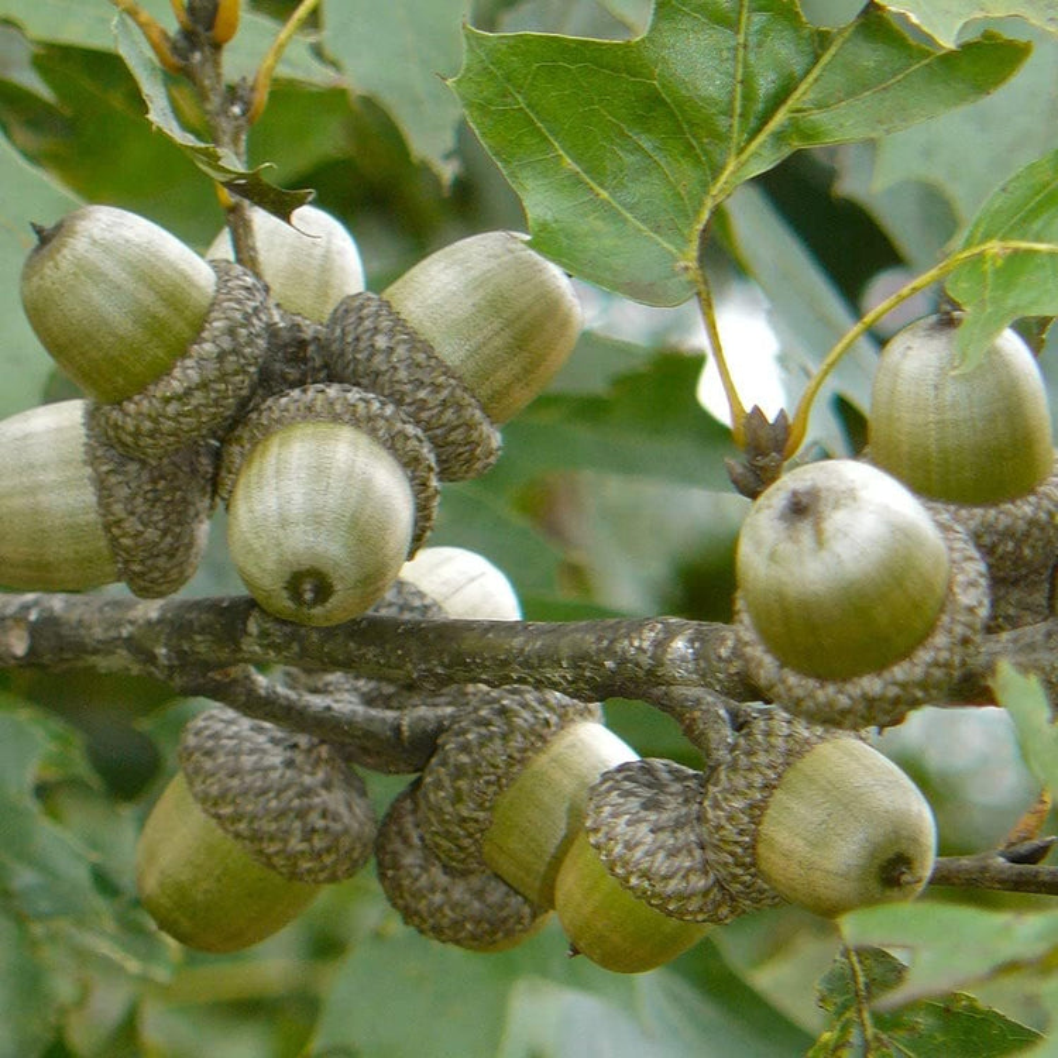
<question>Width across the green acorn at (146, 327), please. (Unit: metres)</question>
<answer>0.013 metres.</answer>
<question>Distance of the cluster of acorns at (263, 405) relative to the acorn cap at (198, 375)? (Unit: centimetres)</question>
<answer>0.5 centimetres.</answer>
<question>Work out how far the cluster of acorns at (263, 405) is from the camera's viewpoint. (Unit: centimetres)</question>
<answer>16.2 centimetres.</answer>
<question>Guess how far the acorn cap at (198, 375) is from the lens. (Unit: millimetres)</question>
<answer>159 millimetres.</answer>
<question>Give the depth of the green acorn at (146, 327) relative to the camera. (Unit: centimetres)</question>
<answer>15.8 centimetres.</answer>
